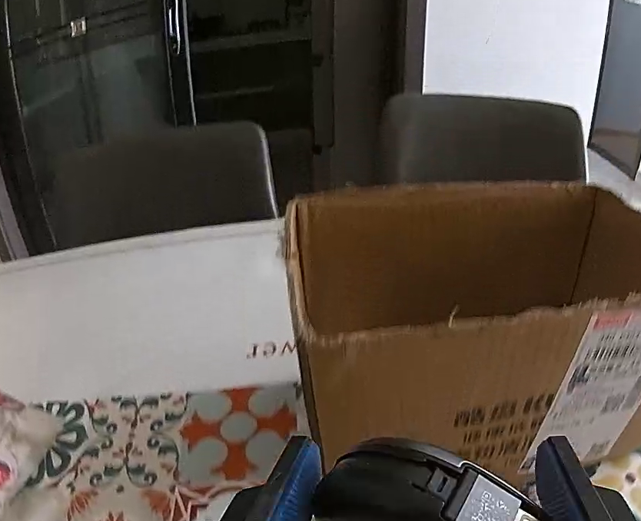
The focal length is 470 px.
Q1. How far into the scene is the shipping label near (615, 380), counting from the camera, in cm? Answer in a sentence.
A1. In camera coordinates, the shipping label near (615, 380) has a depth of 21.9 cm.

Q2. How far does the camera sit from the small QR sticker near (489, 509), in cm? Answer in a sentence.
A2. Looking through the camera, the small QR sticker near (489, 509) is about 7.9 cm away.

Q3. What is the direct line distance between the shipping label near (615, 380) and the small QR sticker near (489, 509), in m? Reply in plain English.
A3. Straight-line distance, the shipping label near (615, 380) to the small QR sticker near (489, 509): 0.191 m.

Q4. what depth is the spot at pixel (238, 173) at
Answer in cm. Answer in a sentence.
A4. From the lens, the spot at pixel (238, 173) is about 67.0 cm away.

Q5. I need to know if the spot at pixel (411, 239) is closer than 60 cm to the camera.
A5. yes

